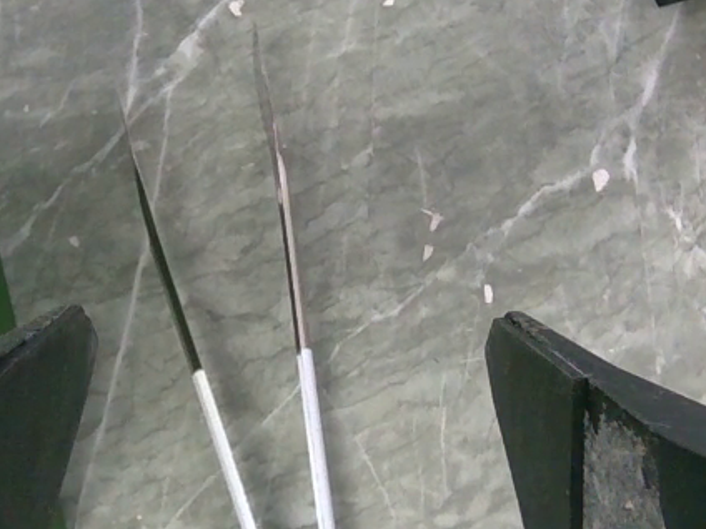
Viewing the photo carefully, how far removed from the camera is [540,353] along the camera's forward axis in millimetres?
117

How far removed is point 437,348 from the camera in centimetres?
31.3

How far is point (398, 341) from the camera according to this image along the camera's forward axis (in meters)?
0.314

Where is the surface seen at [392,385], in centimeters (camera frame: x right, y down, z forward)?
(1.6, 5.1, 30.9)

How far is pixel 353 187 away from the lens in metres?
0.332

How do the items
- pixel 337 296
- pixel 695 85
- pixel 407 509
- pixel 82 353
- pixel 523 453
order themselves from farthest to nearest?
pixel 695 85 > pixel 337 296 > pixel 407 509 > pixel 82 353 > pixel 523 453

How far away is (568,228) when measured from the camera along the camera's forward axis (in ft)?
1.071

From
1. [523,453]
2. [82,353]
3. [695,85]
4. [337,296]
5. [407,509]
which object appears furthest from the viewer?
[695,85]

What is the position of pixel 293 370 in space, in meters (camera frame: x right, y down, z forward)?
(-0.026, 0.045, 0.312)

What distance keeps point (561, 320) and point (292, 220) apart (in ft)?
0.413

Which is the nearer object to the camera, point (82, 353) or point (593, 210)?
point (82, 353)

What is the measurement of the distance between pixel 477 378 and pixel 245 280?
0.109 metres

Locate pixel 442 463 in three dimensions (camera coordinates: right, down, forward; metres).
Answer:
(0.036, 0.081, 0.301)

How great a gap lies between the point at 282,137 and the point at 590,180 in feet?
0.468

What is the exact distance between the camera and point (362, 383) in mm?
309

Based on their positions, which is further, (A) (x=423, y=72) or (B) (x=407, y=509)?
(A) (x=423, y=72)

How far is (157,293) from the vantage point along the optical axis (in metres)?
0.320

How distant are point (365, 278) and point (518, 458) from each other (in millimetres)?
194

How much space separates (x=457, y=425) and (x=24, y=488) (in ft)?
0.703

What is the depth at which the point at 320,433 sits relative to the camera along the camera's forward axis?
298 mm

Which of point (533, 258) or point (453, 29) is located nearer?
point (533, 258)

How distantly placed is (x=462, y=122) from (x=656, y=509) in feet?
0.913

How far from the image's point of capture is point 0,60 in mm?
351
